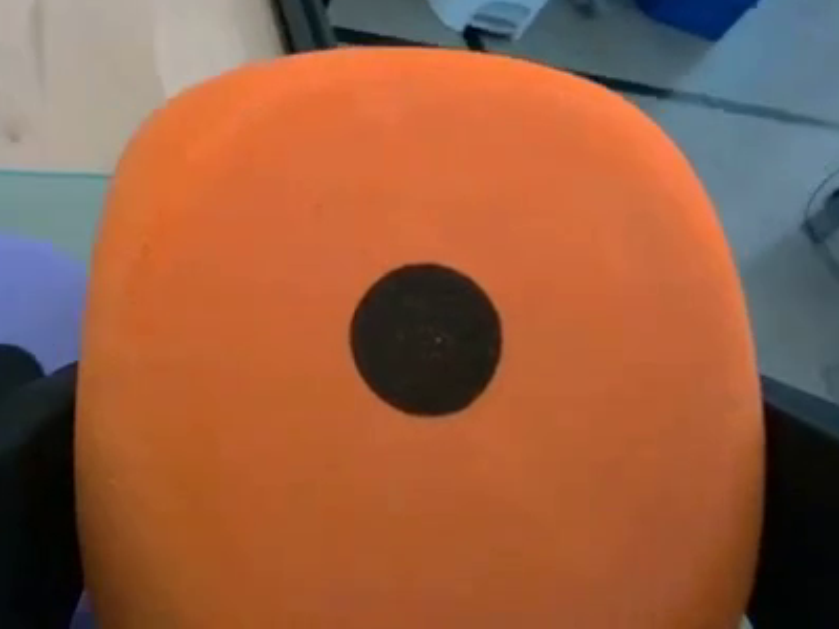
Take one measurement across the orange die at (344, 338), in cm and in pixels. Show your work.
Real size: about 7.2 cm
Edges: (84, 338), (749, 338)
Apparent size = 749 - 84 = 665 px
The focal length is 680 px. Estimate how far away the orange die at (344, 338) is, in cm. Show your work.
Distance = focal length * real size / apparent size = 680 * 7.2 / 665 = 7.4 cm
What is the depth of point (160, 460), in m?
0.066
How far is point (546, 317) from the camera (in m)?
0.071
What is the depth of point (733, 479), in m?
0.071
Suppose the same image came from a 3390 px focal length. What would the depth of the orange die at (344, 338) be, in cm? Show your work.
Distance = focal length * real size / apparent size = 3390 * 7.2 / 665 = 36.7 cm
